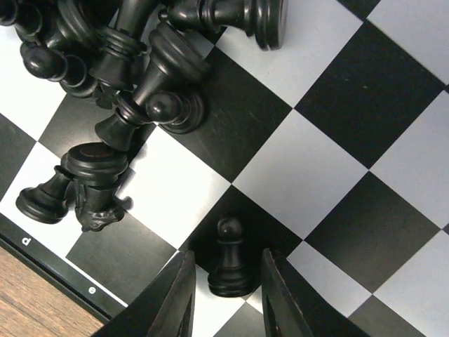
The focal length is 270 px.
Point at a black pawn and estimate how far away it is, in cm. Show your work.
Pixel: (231, 280)
Edges: (218, 225), (234, 296)
Apparent span = sqrt((234 - 218)^2 + (296 - 225)^2) = 73 px
True span ≈ 2.4 cm
Depth = focal length * true span / apparent span = 270 * 2.4 / 73 = 8.9 cm
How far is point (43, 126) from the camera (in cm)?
9.6
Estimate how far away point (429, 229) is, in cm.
9.0
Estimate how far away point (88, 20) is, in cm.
7.6
